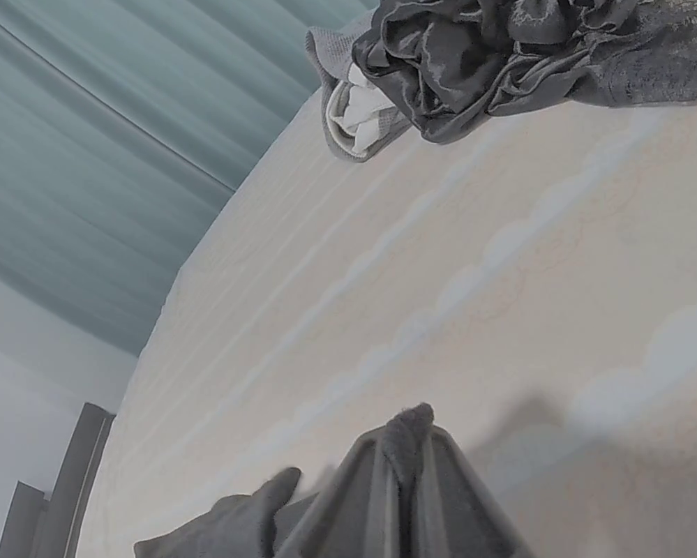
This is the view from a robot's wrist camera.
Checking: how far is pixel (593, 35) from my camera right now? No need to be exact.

Seen from the camera, pixel (593, 35) lies at a depth of 122mm.

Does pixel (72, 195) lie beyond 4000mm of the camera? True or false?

False.

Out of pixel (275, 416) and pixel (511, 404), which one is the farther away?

Between pixel (275, 416) and pixel (511, 404), the more distant from the lens is pixel (275, 416).

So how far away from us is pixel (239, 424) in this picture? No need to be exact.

The estimated depth of pixel (239, 424) from the camera is 274mm.

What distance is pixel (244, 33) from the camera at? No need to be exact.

Seen from the camera, pixel (244, 33) lies at a depth of 1243mm.

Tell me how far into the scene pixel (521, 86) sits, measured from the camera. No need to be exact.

Measured from the camera, pixel (521, 86) is 171mm away.

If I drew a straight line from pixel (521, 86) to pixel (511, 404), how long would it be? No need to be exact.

Going straight from pixel (521, 86) to pixel (511, 404) covers 168mm.

